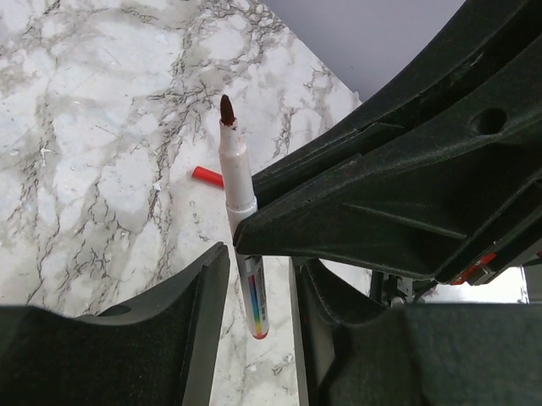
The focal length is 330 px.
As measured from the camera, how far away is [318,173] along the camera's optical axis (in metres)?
0.11

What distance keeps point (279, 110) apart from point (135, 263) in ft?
0.93

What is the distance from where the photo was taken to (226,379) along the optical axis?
0.963 ft

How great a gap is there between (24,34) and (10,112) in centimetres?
7.8

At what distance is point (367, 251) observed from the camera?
0.407ft

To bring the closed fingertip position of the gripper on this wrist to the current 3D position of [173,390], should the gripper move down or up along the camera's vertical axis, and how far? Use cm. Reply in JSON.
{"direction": "down", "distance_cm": 2.2}

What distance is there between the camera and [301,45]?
0.55 meters

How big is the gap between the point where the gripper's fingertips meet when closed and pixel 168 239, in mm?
176

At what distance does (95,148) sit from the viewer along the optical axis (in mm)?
285

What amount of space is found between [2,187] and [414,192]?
0.892ft

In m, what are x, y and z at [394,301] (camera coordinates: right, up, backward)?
(0.170, -0.133, -0.469)

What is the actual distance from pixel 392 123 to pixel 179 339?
0.291 feet

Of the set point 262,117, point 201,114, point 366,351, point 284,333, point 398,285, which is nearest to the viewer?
point 366,351

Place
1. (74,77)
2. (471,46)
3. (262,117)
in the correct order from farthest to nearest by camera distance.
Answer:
(262,117), (74,77), (471,46)

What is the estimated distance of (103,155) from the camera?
28.8 cm

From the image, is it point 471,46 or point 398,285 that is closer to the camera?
point 471,46

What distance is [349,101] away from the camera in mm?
587

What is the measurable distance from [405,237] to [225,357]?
231mm

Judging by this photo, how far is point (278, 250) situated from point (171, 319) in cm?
4.8

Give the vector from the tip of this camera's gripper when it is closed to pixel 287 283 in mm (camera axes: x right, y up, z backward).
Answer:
(22, -67, -221)

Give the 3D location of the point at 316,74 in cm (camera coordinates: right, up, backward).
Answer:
(6.9, 22.0, -54.6)

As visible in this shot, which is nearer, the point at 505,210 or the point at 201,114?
the point at 505,210

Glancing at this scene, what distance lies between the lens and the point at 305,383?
103 millimetres

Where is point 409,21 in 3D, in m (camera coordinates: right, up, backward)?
(0.217, 0.299, -0.528)

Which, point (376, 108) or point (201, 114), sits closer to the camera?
point (376, 108)

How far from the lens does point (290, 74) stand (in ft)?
1.64

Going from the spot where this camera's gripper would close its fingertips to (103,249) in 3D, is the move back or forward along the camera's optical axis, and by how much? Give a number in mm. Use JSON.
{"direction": "forward", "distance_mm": 115}
